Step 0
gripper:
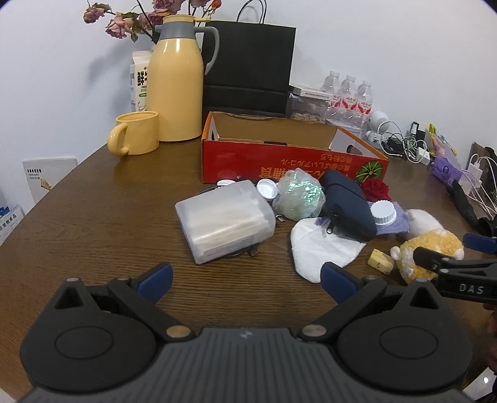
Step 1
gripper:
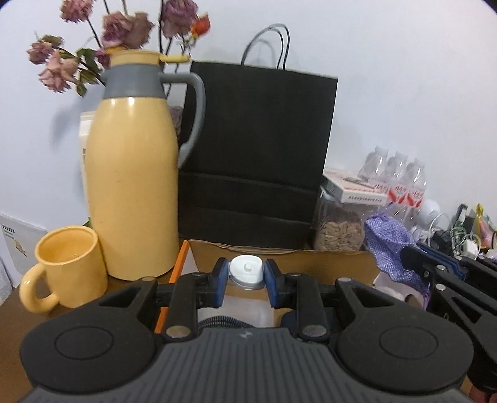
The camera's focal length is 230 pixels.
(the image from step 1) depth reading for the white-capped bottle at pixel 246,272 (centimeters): 13.6
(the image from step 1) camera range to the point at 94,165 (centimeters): 23.7
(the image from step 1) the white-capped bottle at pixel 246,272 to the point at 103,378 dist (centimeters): 10.7
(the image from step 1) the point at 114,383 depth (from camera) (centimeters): 3.4
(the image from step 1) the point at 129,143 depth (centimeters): 23.7
